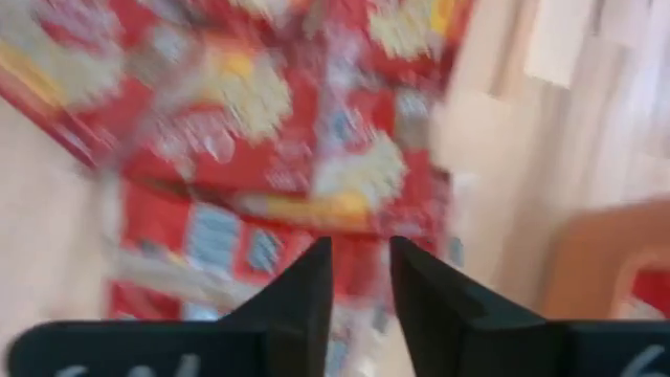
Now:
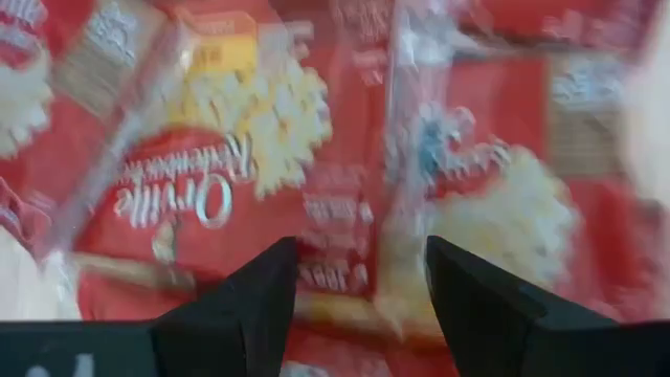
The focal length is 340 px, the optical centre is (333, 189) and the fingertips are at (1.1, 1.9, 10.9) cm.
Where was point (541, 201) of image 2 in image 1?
[394, 162]
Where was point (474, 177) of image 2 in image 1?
[360, 144]
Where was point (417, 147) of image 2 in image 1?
[334, 125]
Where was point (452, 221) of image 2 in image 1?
[348, 164]
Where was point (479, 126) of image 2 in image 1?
[364, 119]
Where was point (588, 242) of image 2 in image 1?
[411, 181]
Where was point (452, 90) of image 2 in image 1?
[353, 99]
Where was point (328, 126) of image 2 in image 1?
[291, 110]
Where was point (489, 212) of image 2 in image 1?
[366, 161]
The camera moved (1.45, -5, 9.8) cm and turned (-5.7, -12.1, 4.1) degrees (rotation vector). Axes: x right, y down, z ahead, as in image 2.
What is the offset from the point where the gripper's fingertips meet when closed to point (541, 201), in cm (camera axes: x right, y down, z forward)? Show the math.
Same point in image 1: (394, 162)
Lens distortion: small
With the camera's turn undone = (394, 162) rotated by (5.7, 12.1, -4.1) degrees = (470, 117)
Parallax in y = 117 - 201 = -84 px
Pixels from centre = 117 - 189 = -72 px
Depth = (focal length * move down - pixels from centre * move ahead) / parallax = (340 * (-5) - (-72) * 9.8) / (-84) = (-1700 - (-705.6)) / (-84) = -994.4 / (-84) = 11.8 cm
Right of the camera = (x - centre x) * depth / focal length = (541 - 333) * 11.8 / 340 = 7.2 cm
Down from the camera = (y - centre y) * depth / focal length = (201 - 189) * 11.8 / 340 = 0.4 cm
Offset = (right, down, depth) - fingertips = (7.2, 0.4, 11.8) - (1.1, 1.9, 10.9) = (6.1, -1.5, 0.9) cm
If I closed now, would that point be between the fingertips? no
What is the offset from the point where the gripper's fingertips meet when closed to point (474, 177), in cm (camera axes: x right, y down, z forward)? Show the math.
Same point in image 1: (360, 144)
Lens distortion: small
With the camera's turn undone = (360, 144) rotated by (5.7, 12.1, -4.1) degrees = (431, 102)
Parallax in y = 102 - 177 = -75 px
Pixels from centre = 102 - 189 = -87 px
Depth = (focal length * move down - pixels from centre * move ahead) / parallax = (340 * (-5) - (-87) * 9.8) / (-75) = (-1700 - (-852.6)) / (-75) = -847.4 / (-75) = 11.3 cm
Right of the camera = (x - centre x) * depth / focal length = (474 - 333) * 11.3 / 340 = 4.7 cm
Down from the camera = (y - centre y) * depth / focal length = (177 - 189) * 11.3 / 340 = -0.4 cm
Offset = (right, down, depth) - fingertips = (4.7, -0.4, 11.3) - (1.1, 1.9, 10.9) = (3.6, -2.3, 0.4) cm
If I closed now, would that point be between the fingertips? no
